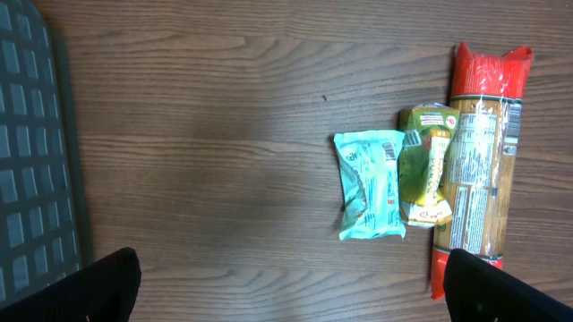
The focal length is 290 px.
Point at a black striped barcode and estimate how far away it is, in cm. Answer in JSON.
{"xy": [514, 122], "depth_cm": 32.5}
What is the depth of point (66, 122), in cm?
33.4
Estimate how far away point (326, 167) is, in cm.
35.9
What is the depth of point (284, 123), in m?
0.35
